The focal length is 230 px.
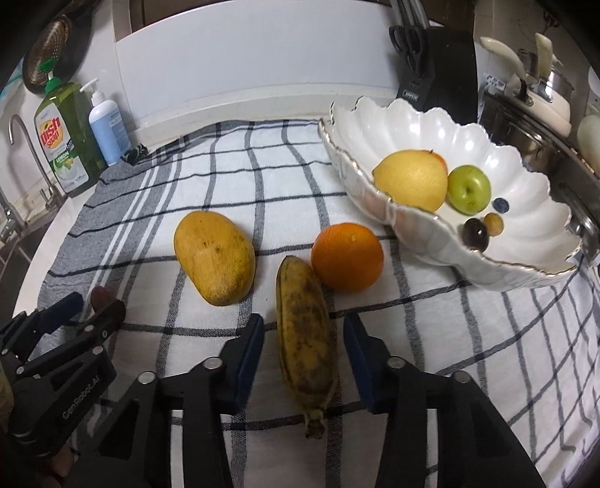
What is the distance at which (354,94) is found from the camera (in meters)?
0.347

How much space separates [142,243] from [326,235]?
17.5cm

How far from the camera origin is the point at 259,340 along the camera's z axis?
10.1 centimetres

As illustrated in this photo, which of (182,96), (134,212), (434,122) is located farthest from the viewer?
(182,96)

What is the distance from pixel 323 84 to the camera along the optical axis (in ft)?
1.115

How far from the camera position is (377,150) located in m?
0.246

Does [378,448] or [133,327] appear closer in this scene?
[378,448]

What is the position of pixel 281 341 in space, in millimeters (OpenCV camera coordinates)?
(-11, 42, 112)

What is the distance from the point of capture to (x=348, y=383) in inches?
4.56

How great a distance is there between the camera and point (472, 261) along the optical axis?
0.101 meters

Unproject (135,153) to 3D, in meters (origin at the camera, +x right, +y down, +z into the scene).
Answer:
(-0.280, -0.174, 0.283)

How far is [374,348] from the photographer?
0.084 meters

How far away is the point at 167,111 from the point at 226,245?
38.2 cm

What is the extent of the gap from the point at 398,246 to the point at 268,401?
146mm

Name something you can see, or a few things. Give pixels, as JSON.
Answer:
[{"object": "black knife block", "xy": [435, 64]}]

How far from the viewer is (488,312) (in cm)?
13.5

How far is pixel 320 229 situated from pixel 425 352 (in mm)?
123

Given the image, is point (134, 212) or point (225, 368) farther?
point (134, 212)
